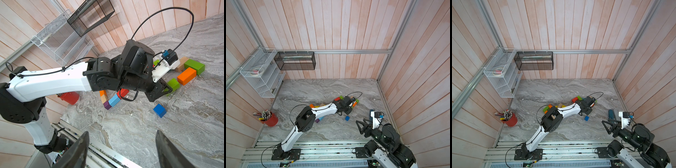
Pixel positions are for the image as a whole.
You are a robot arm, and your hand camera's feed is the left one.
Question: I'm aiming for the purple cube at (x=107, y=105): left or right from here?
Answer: Left.

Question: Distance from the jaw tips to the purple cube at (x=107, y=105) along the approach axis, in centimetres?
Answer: 32.2 centimetres.

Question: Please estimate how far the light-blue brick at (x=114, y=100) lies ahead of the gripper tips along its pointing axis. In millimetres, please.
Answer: 330 millimetres.

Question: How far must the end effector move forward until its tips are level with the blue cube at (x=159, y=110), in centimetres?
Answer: 19.6 centimetres.

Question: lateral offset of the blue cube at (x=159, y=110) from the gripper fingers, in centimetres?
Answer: Right: 12.7 centimetres.

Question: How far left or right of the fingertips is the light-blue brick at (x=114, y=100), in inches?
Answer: Left: 1.8 inches.

